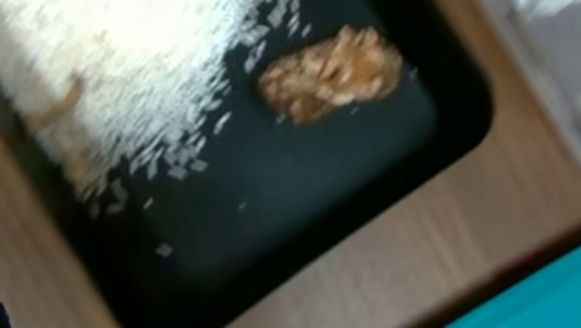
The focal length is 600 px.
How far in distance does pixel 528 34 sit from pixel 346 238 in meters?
0.141

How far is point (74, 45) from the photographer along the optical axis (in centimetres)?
26.7

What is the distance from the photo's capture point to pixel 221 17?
11.08 inches

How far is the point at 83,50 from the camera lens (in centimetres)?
26.8

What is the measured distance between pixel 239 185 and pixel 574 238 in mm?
172

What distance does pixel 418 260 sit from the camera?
28.8 centimetres

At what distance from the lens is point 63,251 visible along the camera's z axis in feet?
0.858

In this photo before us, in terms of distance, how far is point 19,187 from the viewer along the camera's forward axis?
0.856 ft

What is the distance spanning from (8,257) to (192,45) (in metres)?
0.122

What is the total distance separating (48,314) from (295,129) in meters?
0.134

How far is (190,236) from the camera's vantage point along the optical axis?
0.888 feet

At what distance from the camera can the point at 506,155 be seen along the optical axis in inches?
11.84

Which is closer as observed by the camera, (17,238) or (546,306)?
(17,238)

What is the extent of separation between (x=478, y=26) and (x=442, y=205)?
0.313 feet

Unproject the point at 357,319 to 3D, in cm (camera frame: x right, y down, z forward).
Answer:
(3.1, 7.1, 28.0)

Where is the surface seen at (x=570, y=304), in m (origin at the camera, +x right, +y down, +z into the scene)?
(0.139, 0.070, 0.298)

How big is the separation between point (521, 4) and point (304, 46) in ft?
0.378

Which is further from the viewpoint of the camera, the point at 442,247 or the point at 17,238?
the point at 442,247

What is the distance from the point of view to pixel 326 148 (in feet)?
0.936

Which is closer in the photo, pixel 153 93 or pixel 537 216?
pixel 153 93

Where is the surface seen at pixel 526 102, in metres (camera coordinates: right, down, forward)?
(0.123, -0.032, 0.306)
